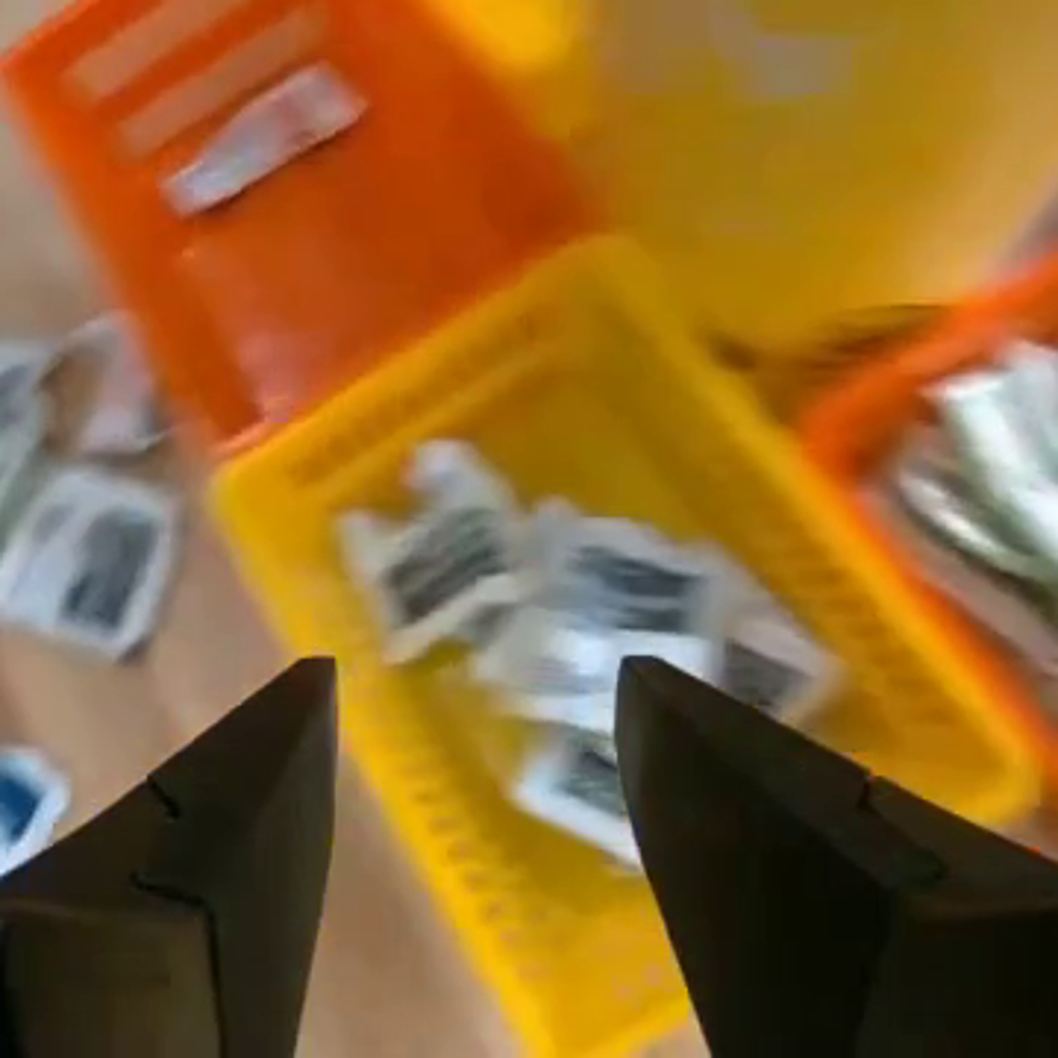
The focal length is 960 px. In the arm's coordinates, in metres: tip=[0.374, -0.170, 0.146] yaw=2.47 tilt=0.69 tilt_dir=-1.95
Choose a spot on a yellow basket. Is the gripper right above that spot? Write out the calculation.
Yellow basket: pixel (562, 377)
Spot straight below the gripper: (572, 758)
Gap right in the picture ≈ 0.003 m
Gap up in the picture ≈ 0.103 m
Picture right, in the arm's axes = (cos(yaw), sin(yaw)) = (cos(2.47), sin(2.47)) = (-0.783, 0.622)
Picture up, in the arm's axes = (-sin(yaw), cos(yaw)) = (-0.622, -0.783)
Move = gap right * picture right + gap up * picture up = 0.003 * (-0.783, 0.622) + 0.103 * (-0.622, -0.783) = (-0.066, -0.079) m
Goal = tip + move = (0.374, -0.170) + (-0.066, -0.079) = (0.308, -0.249) m
Distance to move = sqrt((-0.066)^2 + (-0.079)^2) = 0.103 m
Lined up (within 0.02 m)? 0.103 >= 0.02, so no
